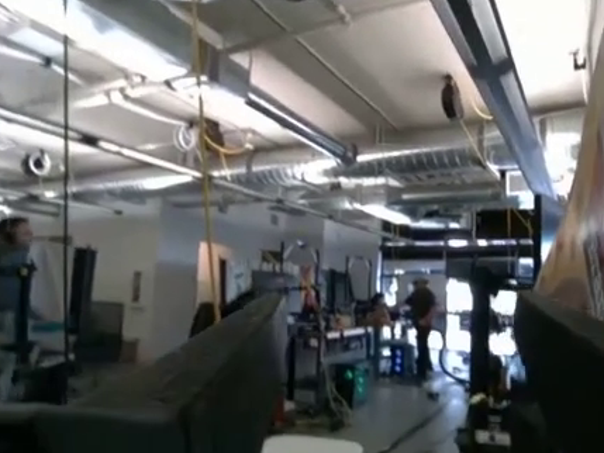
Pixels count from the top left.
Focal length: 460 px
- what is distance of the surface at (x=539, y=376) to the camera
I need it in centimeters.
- 9 centimeters or so.
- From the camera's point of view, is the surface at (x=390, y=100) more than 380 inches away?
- No
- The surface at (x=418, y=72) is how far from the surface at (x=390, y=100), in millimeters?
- roughly 535 millimeters
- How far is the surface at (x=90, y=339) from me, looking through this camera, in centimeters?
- It's about 557 centimeters away.
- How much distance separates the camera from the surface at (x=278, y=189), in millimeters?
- Around 5700 millimeters.
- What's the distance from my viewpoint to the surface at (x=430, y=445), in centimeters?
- I'd say 344 centimeters.
